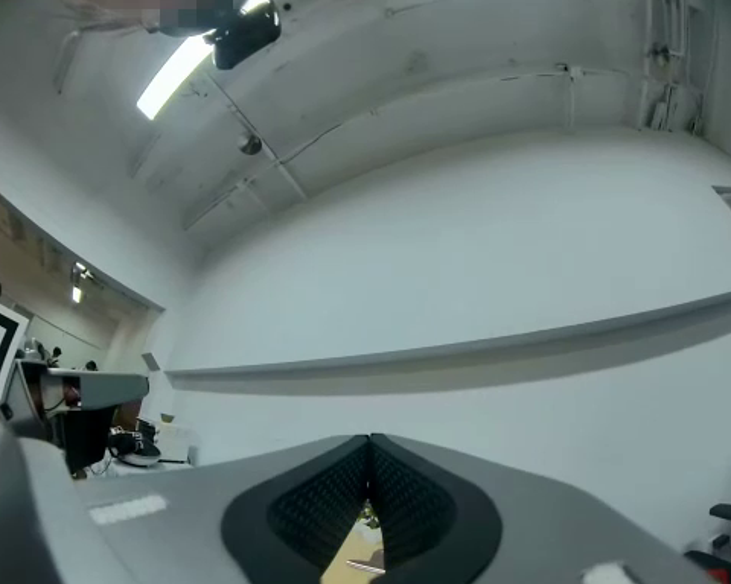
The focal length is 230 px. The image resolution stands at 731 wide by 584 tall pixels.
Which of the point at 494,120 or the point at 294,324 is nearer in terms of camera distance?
the point at 294,324

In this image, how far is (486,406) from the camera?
0.76 meters

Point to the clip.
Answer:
(363, 563)

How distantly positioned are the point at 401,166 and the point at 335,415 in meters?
1.76

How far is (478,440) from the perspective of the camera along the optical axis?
70.0 cm

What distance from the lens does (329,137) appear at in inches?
63.86

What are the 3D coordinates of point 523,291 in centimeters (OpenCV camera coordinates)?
(61.2, -1.6, 79.4)

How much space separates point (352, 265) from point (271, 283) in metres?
0.65

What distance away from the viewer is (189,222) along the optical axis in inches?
93.10

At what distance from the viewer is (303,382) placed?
1183 mm

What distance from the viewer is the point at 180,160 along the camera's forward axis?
1892mm

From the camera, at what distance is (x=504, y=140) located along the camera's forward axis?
1.38 metres

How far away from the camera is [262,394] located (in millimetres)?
1259

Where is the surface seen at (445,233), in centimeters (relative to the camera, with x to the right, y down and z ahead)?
(40.1, -30.2, 112.6)

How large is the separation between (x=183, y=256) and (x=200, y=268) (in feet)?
0.84

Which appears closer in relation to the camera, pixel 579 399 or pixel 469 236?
pixel 579 399

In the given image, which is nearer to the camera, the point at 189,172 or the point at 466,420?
the point at 466,420

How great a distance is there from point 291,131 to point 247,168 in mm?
601
